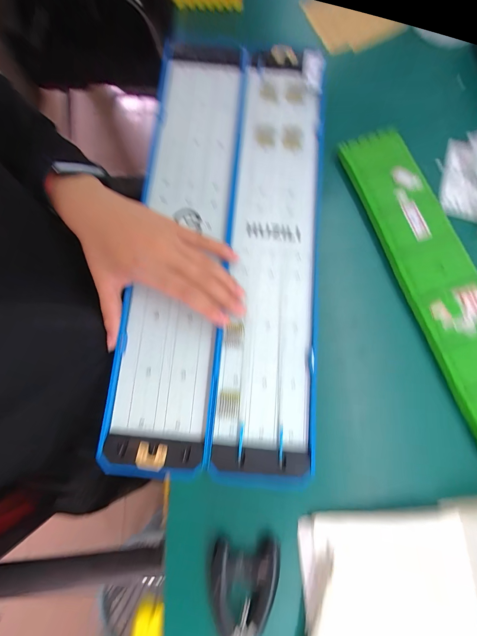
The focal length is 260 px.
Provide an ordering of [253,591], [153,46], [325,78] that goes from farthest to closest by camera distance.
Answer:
[153,46] → [325,78] → [253,591]

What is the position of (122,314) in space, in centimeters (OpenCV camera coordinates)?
(-10.4, -0.3, 23.6)

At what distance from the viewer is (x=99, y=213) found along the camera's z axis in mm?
226

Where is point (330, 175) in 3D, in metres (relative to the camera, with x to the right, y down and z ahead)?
(0.094, -0.146, 0.271)

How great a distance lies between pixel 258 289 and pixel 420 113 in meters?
0.345

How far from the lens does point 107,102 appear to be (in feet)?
3.891

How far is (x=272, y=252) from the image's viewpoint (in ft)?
0.853

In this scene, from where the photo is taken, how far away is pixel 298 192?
0.895 ft

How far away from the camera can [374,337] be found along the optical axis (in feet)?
0.867

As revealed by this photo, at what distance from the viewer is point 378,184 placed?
0.272 m

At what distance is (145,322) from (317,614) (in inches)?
10.51

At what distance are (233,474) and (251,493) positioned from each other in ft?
0.066

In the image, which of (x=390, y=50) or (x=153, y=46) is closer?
(x=390, y=50)

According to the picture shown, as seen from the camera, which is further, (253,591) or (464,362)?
(464,362)

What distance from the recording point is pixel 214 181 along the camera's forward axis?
278 millimetres

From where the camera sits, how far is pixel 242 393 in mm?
232

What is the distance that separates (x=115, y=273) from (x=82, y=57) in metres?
0.876

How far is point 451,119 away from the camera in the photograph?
1.198 ft

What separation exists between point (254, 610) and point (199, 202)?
346mm

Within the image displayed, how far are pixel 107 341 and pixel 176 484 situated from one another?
5.20 inches

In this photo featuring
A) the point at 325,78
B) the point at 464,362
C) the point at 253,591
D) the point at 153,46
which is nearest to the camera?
the point at 253,591

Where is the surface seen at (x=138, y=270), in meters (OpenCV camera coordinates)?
(-0.083, -0.039, 0.219)

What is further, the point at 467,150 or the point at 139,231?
the point at 467,150
